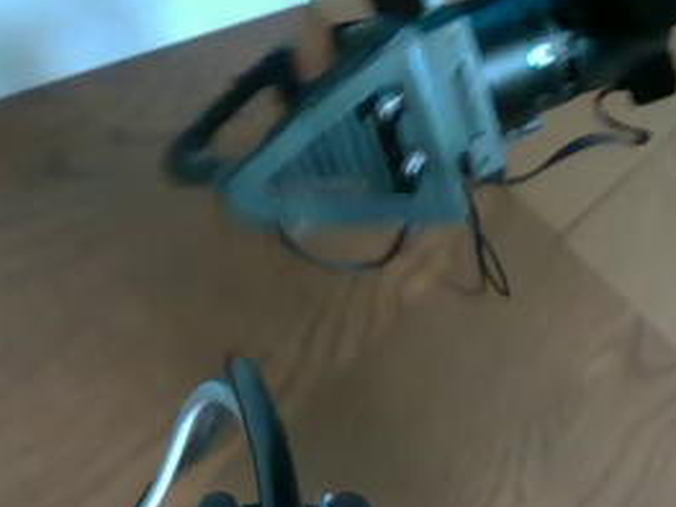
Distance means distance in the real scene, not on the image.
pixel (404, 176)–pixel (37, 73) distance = 0.523 metres
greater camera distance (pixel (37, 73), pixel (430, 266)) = Pixel (430, 266)
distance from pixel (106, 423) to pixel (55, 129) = 0.273 metres
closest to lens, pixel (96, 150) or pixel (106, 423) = Pixel (106, 423)
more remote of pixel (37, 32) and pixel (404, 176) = Pixel (37, 32)
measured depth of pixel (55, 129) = 0.691 metres
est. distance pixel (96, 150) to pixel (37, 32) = 0.107 metres
